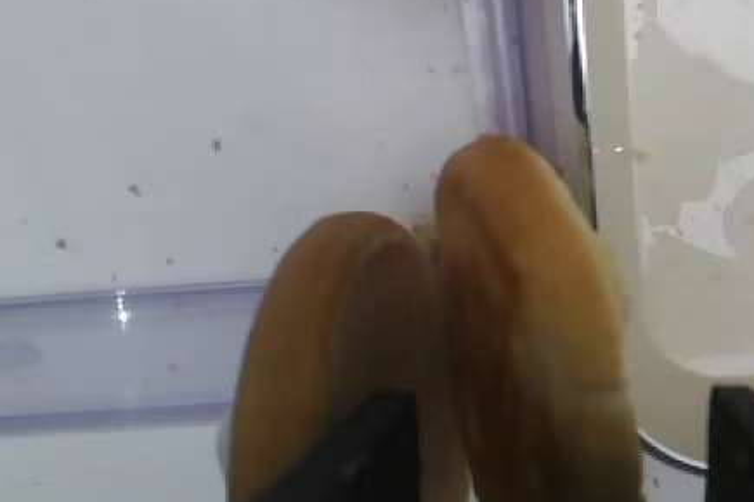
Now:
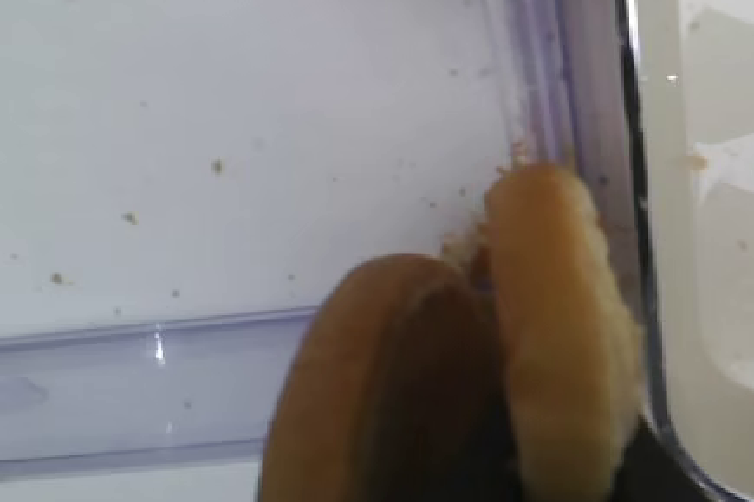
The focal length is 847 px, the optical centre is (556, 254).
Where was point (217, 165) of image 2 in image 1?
[216, 143]
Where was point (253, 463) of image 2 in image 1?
[228, 428]
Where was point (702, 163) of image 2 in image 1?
[644, 156]
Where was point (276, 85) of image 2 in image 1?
[273, 73]
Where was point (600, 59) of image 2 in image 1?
[557, 62]
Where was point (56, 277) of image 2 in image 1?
[60, 243]
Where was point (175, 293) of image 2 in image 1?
[168, 261]
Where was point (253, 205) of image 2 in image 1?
[245, 181]
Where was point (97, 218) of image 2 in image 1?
[103, 188]
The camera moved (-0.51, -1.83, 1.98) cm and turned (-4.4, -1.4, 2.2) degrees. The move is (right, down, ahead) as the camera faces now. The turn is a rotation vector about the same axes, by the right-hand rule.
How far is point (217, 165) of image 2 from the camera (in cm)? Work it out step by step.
Match in image 1: (216, 143)
Lens distortion: small
Corrected for the turn = (216, 143) rotated by (4.4, 1.4, -2.2) degrees = (230, 90)
Disparity in y = 90 - 165 = -75 px
Pixels from centre = 90 - 254 = -164 px
Depth = (focal length × move down - pixels from centre × move ahead) / disparity = (847 × (-1.83) - (-164) × 1.98) / (-75) = (-1550.01 - (-324.72)) / (-75) = -1225.29 / (-75) = 16.3 cm
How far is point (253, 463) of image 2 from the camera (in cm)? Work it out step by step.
Match in image 1: (228, 428)
Lens distortion: small
Corrected for the turn = (228, 428) rotated by (4.4, 1.4, -2.2) degrees = (261, 372)
Disparity in y = 372 - 463 = -91 px
Pixels from centre = 372 - 254 = 118 px
Depth = (focal length × move down - pixels from centre × move ahead) / disparity = (847 × (-1.83) - 118 × 1.98) / (-91) = (-1550.01 - 233.64) / (-91) = -1783.65 / (-91) = 19.6 cm
